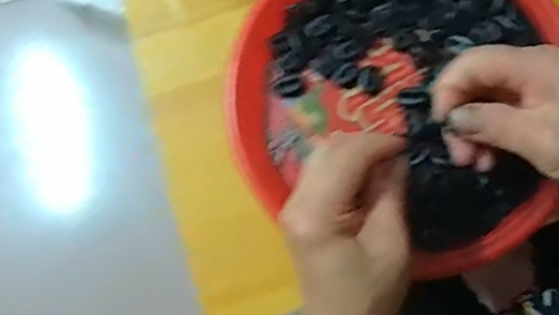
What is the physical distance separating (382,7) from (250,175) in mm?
152

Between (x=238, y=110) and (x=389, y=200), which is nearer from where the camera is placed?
(x=389, y=200)

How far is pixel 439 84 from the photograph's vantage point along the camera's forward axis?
30.7 cm

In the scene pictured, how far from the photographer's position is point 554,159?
283 mm

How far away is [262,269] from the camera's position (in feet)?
1.287

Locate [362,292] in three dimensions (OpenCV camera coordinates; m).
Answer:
(0.041, 0.065, 0.291)

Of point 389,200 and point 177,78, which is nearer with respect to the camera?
point 389,200

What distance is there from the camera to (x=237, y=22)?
0.439m

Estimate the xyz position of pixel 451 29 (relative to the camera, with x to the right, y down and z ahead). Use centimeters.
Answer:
(12.2, -9.0, 40.1)

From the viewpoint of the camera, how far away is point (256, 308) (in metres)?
0.390

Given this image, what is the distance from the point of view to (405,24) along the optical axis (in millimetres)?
415

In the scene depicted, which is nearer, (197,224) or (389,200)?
(389,200)

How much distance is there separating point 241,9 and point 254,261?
182mm

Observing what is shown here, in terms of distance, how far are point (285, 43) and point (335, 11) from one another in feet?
0.141

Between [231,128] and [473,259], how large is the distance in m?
0.182

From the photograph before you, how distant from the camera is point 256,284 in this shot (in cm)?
39.2

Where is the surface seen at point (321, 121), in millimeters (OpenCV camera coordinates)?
(31, -26, 419)

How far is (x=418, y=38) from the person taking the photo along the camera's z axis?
0.412 metres

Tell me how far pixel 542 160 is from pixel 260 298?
0.650 ft

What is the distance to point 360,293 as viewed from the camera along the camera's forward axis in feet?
0.954

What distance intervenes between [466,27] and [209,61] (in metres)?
0.188
